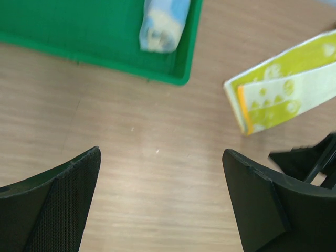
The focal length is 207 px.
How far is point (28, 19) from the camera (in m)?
0.340
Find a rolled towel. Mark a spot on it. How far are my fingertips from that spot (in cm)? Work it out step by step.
Where the fingertips would meet: at (163, 152), depth ~ 14.9 cm
Rolled towel: at (163, 23), depth ~ 32.6 cm
Forward = object depth - fingertip depth = 32.6 - 14.9 = 17.7 cm
Right of the fingertips ~ -0.5 cm
Down from the fingertips ~ -18.2 cm
Distance = sqrt(forward**2 + right**2 + down**2) = sqrt(17.7**2 + (-0.5)**2 + (-18.2)**2) = 25.4 cm
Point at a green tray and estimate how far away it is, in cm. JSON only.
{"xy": [79, 32], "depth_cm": 36.0}
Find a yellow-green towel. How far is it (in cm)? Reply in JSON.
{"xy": [289, 89], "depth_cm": 46.9}
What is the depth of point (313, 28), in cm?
49.8
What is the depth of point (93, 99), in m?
0.367
